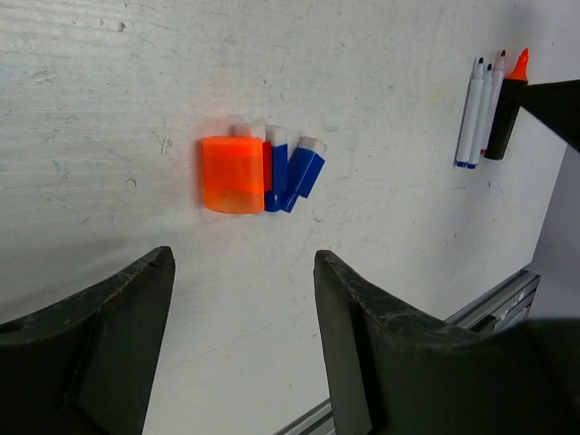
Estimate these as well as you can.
1. What is the Euclidean distance from the gripper fingertips to the orange cap located at (234, 164)?
Roughly 0.040 meters.
